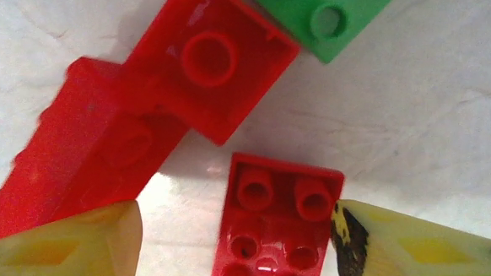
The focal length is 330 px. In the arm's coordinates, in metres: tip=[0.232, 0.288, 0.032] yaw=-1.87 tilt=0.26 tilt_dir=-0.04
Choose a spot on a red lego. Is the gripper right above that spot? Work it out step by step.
Red lego: pixel (273, 226)
Spot straight below the gripper: (237, 207)
Gap right in the picture ≈ 0.010 m
Gap up in the picture ≈ -0.006 m
Picture right, in the arm's axes = (cos(yaw), sin(yaw)) = (cos(-1.87), sin(-1.87)) = (-0.295, -0.956)
Picture up, in the arm's axes = (-sin(yaw), cos(yaw)) = (0.956, -0.295)
Move = gap right · picture right + gap up · picture up = 0.010 · (-0.295, -0.956) + (-0.006) · (0.956, -0.295) = (-0.009, -0.008) m
Goal = tip + move = (0.232, 0.288) + (-0.009, -0.008) = (0.223, 0.280) m
Distance to move = √((-0.009)² + (-0.008)²) = 0.012 m
Lined up (within 0.02 m)? 0.012 < 0.02, so yes
